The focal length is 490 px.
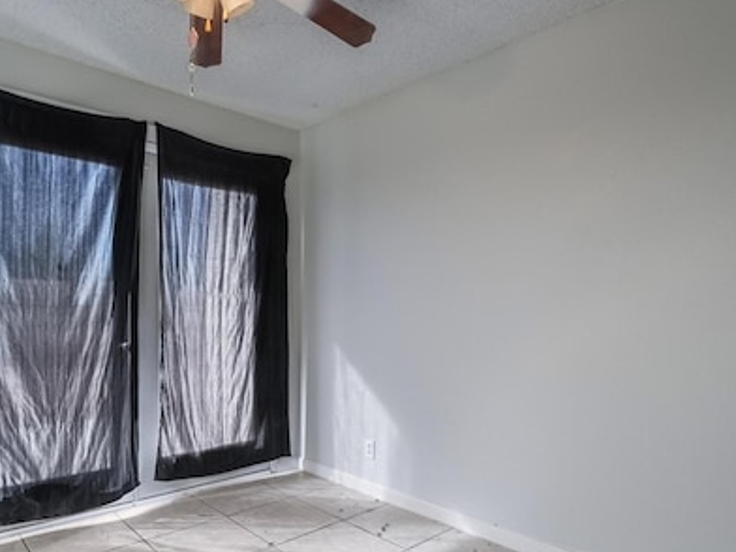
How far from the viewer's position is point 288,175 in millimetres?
3739

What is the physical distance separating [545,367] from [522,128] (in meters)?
1.20

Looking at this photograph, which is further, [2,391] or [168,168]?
[168,168]

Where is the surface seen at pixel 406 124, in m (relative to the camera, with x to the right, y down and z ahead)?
(0.22, -0.91, 3.11)

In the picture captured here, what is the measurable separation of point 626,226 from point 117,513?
10.1 ft

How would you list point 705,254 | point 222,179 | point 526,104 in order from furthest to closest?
point 222,179 > point 526,104 > point 705,254

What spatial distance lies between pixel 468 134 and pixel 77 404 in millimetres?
2609

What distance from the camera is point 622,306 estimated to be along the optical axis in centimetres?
221

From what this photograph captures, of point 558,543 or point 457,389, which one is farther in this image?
point 457,389

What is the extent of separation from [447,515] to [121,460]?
1910 mm

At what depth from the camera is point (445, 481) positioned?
9.03 ft

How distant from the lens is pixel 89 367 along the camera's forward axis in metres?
2.61

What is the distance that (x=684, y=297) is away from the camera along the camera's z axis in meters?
2.06

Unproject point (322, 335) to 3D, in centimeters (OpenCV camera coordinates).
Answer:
(-35, 45, 357)

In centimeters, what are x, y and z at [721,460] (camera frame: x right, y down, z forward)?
(136, 72, 193)

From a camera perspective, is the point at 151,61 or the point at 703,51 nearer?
the point at 703,51

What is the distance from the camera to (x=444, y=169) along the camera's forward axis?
2.90 m

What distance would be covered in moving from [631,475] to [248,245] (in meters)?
2.59

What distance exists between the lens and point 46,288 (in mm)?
2485

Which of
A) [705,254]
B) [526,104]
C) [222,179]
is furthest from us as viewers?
[222,179]

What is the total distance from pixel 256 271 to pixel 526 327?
1.87 meters

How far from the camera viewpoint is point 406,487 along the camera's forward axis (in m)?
2.94

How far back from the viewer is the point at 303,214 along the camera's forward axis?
12.4 ft
